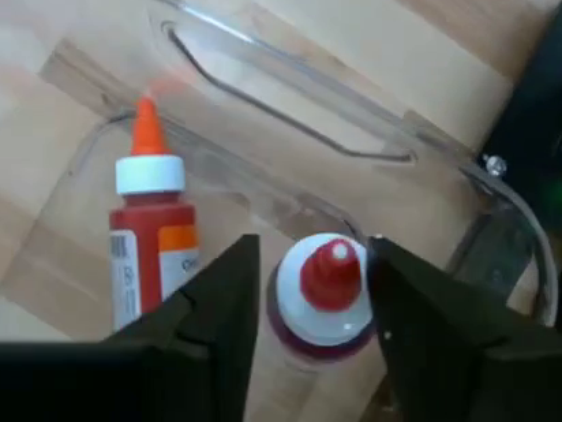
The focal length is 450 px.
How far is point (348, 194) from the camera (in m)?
0.219
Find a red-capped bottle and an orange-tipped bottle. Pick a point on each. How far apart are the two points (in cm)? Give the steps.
Red-capped bottle: at (317, 298), depth ≈ 10.8 cm
Orange-tipped bottle: at (153, 216), depth ≈ 17.1 cm
Difference in the image plane ≈ 5.9 cm
Depth difference = 17.1 - 10.8 = 6.3 cm
Straight-line distance = sqrt(difference in the image plane^2 + depth difference^2) = sqrt(5.9^2 + 6.3^2) = 8.6 cm
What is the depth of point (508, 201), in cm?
21.4
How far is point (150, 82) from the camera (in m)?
0.210
